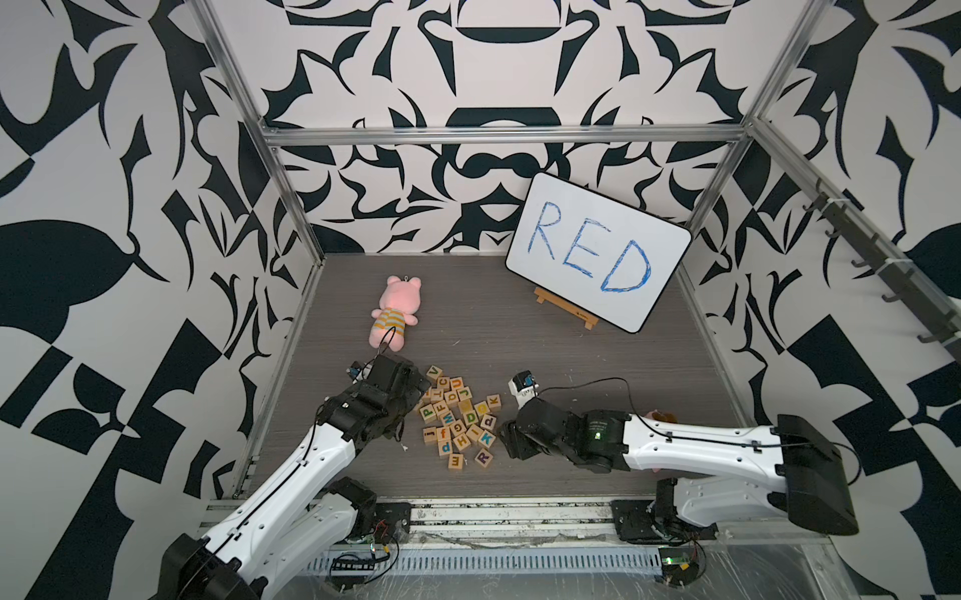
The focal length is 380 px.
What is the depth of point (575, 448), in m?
0.574
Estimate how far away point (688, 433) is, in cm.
49.9
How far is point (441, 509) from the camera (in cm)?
77.9
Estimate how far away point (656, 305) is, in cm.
93.8
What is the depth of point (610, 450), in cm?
53.1
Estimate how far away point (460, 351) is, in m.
1.013
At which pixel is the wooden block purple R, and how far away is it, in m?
(483, 457), 0.811 m
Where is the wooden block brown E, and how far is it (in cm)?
(455, 461), 80.9 cm
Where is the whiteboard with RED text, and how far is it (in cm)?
(614, 260), 95.8 cm
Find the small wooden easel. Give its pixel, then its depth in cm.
(590, 319), 101.9 cm
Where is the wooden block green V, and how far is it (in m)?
(434, 372), 0.937 m
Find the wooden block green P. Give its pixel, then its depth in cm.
(428, 413), 87.4 cm
